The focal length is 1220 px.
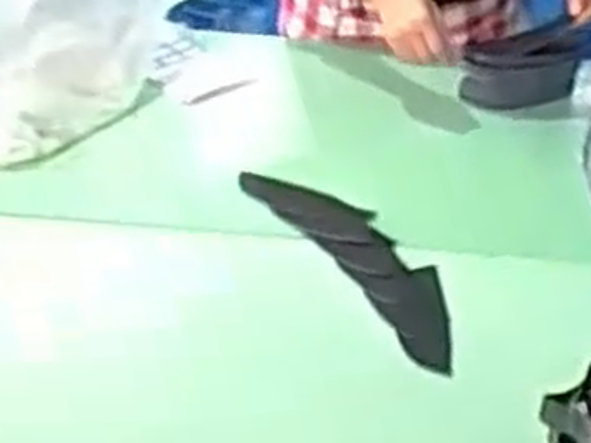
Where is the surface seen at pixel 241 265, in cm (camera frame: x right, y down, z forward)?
(-5.8, 4.8, 131.4)

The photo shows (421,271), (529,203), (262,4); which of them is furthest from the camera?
(262,4)

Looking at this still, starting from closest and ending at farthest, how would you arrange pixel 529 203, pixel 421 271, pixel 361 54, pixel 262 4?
1. pixel 421 271
2. pixel 529 203
3. pixel 361 54
4. pixel 262 4

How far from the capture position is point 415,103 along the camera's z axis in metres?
1.68

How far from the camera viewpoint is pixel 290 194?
142.3cm

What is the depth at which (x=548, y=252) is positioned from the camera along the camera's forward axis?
1462mm

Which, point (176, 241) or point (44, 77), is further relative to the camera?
point (44, 77)

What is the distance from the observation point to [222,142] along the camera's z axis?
1502 mm

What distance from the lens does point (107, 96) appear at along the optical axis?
151.5cm

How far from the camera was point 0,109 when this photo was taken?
1425 millimetres

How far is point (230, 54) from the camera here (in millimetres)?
1671

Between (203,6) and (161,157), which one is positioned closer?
(161,157)

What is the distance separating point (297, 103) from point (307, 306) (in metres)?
0.37

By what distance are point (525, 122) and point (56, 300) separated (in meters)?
0.66

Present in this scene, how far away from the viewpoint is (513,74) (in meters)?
1.64

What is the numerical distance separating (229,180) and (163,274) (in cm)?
16.7

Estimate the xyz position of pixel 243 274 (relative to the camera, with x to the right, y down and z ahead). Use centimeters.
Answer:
(-5.5, 5.7, 130.4)

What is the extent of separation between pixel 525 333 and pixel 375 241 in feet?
0.66

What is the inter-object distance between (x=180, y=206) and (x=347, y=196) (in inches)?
7.70

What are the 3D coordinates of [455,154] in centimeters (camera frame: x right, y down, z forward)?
(20.3, -8.5, 154.4)

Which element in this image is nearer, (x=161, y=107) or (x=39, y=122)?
(x=39, y=122)

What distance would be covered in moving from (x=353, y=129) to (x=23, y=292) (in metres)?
0.49

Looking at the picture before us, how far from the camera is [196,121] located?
1547 mm
